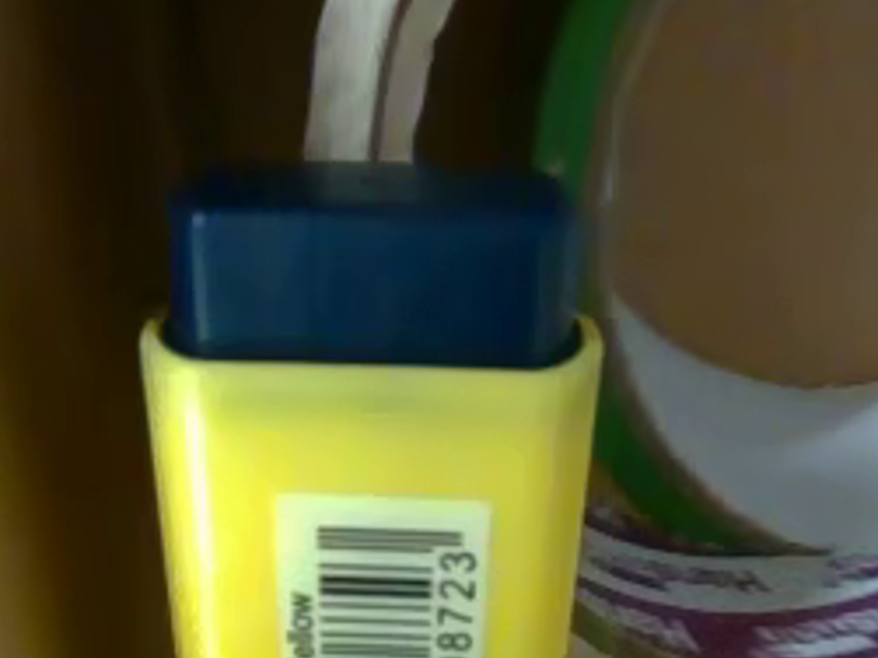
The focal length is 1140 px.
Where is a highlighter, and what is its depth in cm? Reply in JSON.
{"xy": [369, 355], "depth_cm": 6.2}
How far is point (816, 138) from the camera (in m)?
0.144
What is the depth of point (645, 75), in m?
0.140
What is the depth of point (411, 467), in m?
0.064
